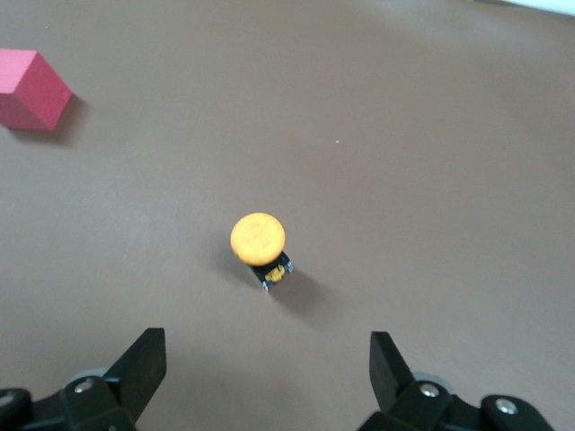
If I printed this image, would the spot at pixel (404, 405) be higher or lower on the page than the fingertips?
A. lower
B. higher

A

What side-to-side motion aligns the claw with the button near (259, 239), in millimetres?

Left by 11 millimetres.

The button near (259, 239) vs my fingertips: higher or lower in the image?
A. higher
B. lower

A

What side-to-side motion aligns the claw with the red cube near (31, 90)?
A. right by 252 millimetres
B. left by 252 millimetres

B

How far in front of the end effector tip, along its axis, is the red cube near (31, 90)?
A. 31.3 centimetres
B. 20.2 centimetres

B

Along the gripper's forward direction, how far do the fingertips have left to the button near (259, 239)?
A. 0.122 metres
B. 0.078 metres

B

